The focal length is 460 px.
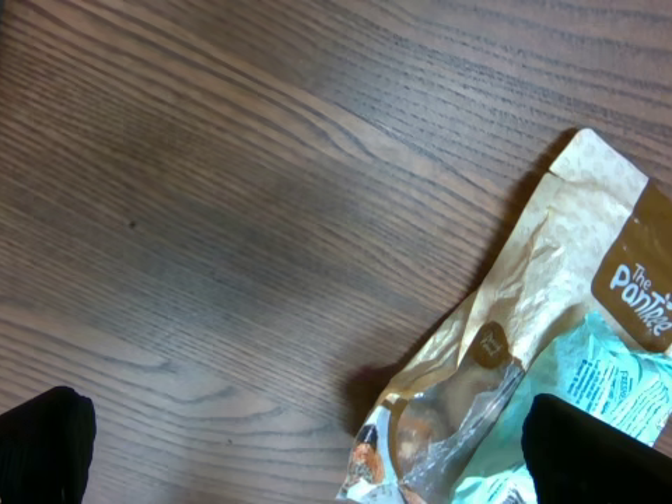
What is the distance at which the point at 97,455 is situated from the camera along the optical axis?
0.26 m

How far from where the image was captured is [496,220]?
9.46 inches

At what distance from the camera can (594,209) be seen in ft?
0.72

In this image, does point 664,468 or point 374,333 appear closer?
point 664,468

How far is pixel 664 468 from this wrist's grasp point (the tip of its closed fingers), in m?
0.06

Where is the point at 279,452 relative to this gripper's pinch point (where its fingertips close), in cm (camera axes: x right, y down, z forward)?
(-2.6, 8.6, 17.5)

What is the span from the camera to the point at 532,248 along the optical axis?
0.725 ft

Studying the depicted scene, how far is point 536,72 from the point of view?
22.2 cm

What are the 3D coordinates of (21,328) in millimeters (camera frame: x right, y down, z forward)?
(-173, 42, 236)

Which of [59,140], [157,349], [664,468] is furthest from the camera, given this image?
[157,349]

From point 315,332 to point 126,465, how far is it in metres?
0.14

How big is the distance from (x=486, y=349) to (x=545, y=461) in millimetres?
140

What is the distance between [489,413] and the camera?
222 mm

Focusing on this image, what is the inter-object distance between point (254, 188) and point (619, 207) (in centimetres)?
17.6

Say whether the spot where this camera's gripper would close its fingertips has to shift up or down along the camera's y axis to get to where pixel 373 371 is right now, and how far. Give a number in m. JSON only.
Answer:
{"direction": "down", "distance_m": 0.034}

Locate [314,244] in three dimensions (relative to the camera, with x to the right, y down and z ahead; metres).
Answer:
(-0.012, -0.004, 0.236)

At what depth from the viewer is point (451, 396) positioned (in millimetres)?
232

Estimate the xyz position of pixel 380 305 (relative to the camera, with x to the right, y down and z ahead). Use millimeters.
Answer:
(23, 29, 248)

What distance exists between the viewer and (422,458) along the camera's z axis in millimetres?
230

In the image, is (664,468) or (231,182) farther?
(231,182)

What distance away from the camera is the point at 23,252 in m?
0.22

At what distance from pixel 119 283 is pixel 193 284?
39 millimetres

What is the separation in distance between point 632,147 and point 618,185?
0.02 metres

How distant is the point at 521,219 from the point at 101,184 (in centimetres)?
20.8

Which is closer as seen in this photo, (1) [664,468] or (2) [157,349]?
(1) [664,468]

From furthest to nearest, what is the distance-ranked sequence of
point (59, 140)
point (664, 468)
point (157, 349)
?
point (157, 349) > point (59, 140) > point (664, 468)

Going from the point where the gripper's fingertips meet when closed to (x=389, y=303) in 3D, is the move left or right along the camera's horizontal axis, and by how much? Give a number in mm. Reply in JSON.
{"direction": "right", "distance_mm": 36}
